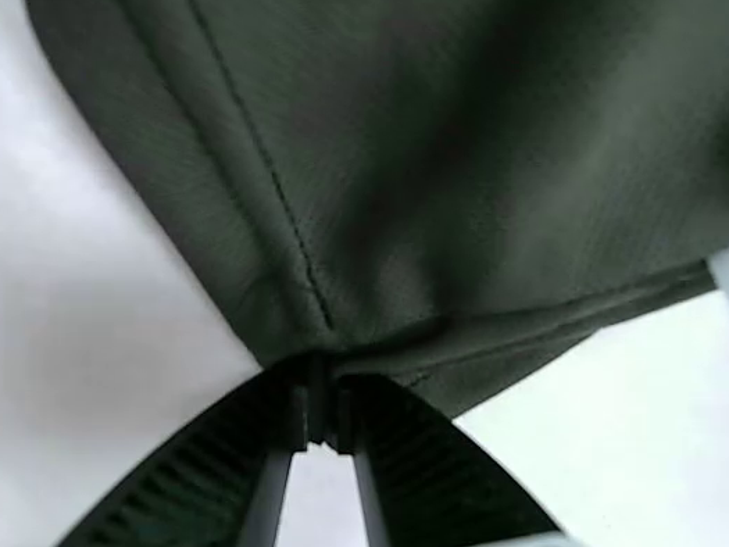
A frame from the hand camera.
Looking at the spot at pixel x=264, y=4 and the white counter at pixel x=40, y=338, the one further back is the white counter at pixel x=40, y=338.
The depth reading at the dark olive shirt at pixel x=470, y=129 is 4.0 inches.
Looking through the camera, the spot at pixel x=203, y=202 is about 4.1 inches away.
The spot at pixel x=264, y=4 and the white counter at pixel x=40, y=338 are 2.8 inches apart.
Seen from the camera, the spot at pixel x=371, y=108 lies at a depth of 4.0 inches.
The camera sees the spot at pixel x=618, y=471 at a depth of 5.3 inches.
